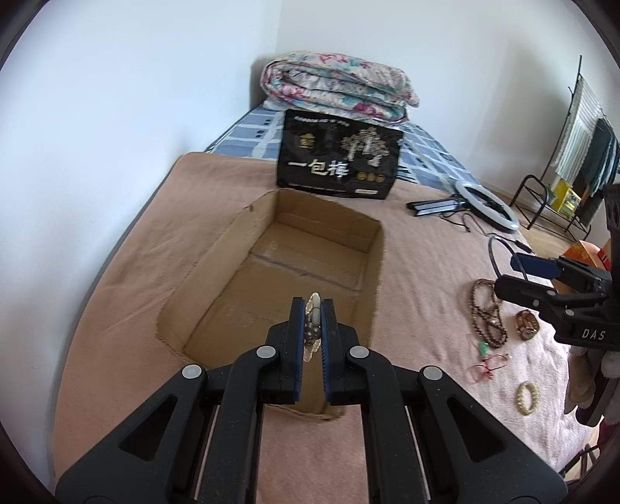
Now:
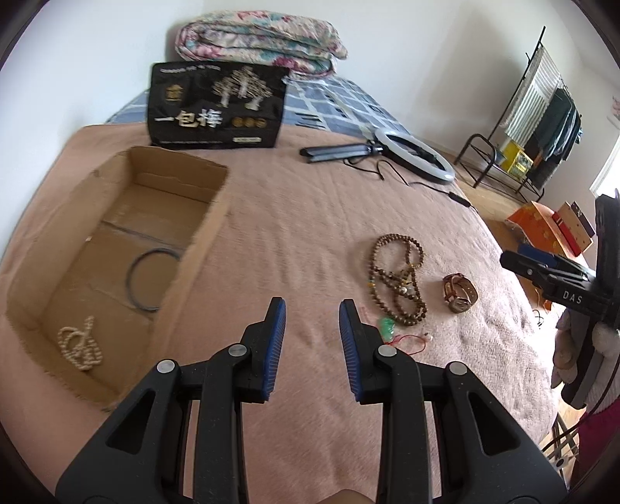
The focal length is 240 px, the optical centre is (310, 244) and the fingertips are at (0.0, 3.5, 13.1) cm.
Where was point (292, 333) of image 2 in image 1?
[430, 352]
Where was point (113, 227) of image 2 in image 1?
[267, 260]
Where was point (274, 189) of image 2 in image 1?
[398, 239]
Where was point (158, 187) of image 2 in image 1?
[303, 228]
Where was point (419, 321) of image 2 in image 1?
[502, 345]
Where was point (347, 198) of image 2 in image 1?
[448, 248]
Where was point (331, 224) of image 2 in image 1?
[442, 271]
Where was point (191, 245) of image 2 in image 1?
[381, 286]
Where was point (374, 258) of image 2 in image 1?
[473, 298]
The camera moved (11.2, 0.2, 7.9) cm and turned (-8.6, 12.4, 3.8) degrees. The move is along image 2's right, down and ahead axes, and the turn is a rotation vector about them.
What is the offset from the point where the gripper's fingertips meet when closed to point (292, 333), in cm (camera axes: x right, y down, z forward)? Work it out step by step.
In image 1: (430, 352)
Lens distortion: too large to triangulate
Estimated depth ≈ 21.2 cm
Right of the camera ≈ -1.7 cm
Down from the camera ≈ 8.2 cm
Offset = (right, down, depth) - fingertips = (-1.7, 8.2, 21.2) - (0.0, 3.5, 13.1) = (-1.7, 4.7, 8.1) cm
Would the fingertips close on that exact spot? no
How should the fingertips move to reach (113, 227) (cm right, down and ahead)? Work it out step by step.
In image 1: (267, 260)
Lens distortion: too large to triangulate
Estimated depth ≈ 21.2 cm
Right of the camera ≈ -23.4 cm
Down from the camera ≈ -2.1 cm
Offset = (right, down, depth) - fingertips = (-23.4, -2.1, 21.2) - (0.0, 3.5, 13.1) = (-23.4, -5.6, 8.1) cm
Would the fingertips close on that exact spot? no
